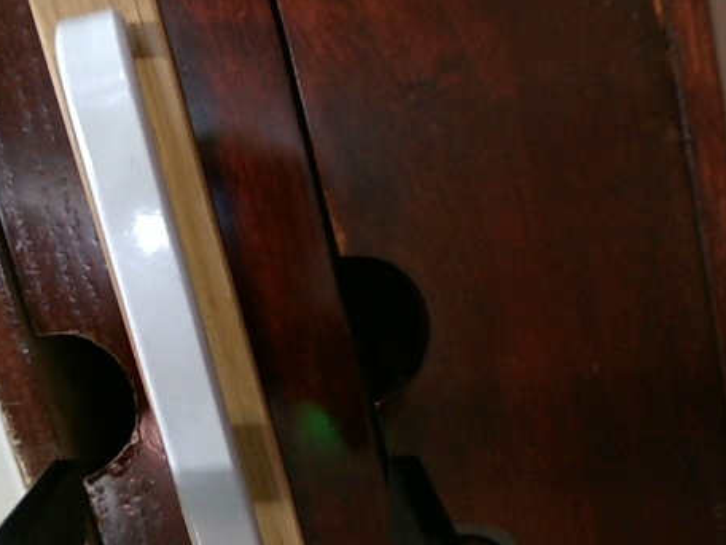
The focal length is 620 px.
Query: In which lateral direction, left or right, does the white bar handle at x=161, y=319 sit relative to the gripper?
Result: That's left.
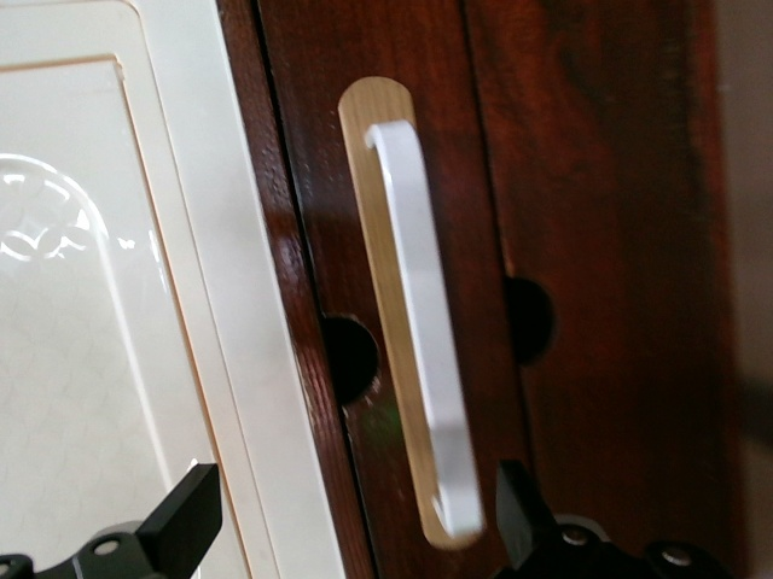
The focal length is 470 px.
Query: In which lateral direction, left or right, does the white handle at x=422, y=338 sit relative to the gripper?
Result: That's right.
